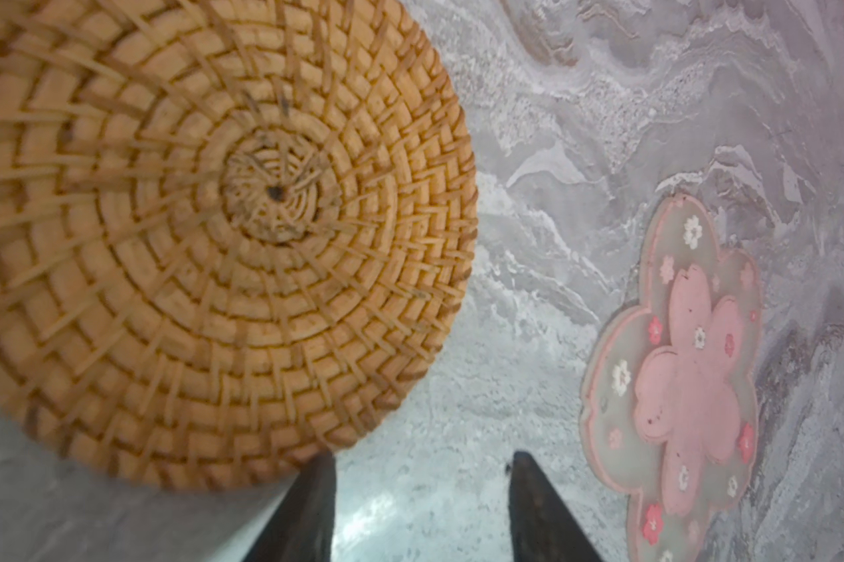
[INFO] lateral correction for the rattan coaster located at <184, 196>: left
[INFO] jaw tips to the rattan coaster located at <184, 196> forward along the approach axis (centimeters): 1.5
